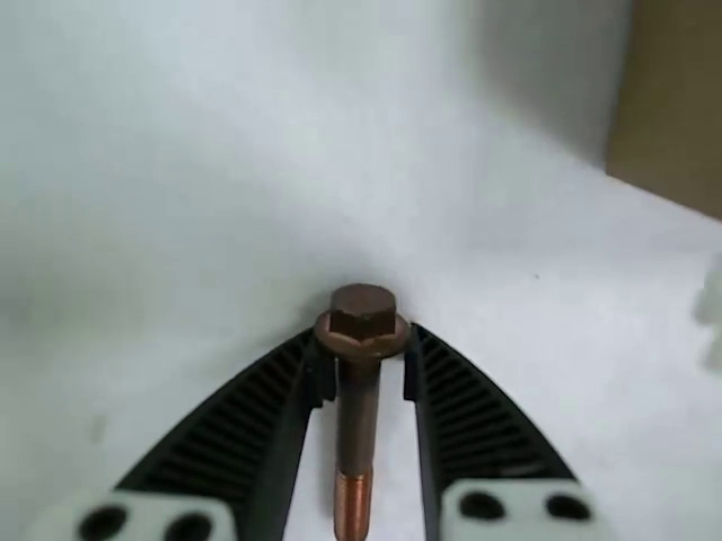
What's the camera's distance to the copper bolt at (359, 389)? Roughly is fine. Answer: 116 millimetres.
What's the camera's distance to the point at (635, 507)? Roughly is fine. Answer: 143 millimetres.
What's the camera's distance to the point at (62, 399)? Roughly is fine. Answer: 135 millimetres.
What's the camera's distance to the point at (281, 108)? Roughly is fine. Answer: 113 millimetres.
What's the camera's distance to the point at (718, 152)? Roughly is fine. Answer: 74 millimetres.
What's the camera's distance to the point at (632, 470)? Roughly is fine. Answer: 140 millimetres.
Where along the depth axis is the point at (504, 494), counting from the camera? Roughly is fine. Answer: 74 millimetres.
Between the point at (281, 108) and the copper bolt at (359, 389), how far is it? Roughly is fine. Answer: 65 millimetres.
